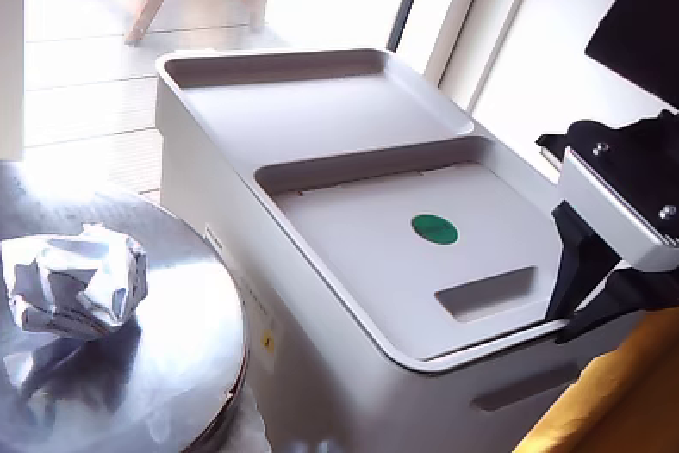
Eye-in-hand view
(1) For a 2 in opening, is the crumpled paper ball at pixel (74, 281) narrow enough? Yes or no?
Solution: No.
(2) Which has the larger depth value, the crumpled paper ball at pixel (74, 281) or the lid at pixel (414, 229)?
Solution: The lid.
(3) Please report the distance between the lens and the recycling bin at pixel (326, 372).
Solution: 50.3 cm.
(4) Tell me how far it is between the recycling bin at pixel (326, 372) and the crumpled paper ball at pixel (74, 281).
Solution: 17.6 cm.
